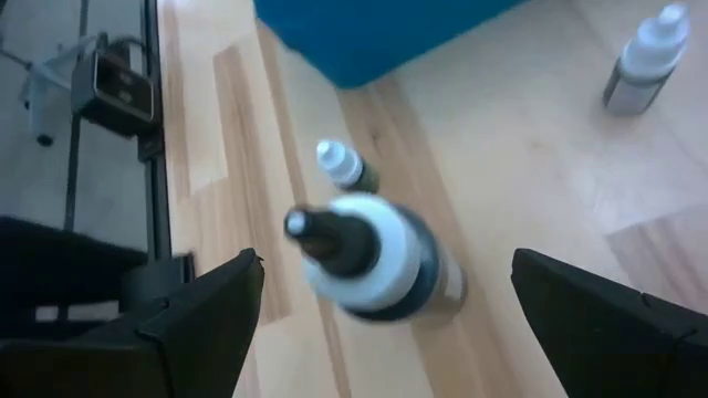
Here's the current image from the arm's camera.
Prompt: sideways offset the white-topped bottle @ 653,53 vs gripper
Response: 96 mm to the right.

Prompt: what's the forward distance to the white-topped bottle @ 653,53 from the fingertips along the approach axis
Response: Around 42 mm.

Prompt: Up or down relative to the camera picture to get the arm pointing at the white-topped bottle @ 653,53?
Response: Up.

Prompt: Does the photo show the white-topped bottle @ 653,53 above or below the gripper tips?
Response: Above.

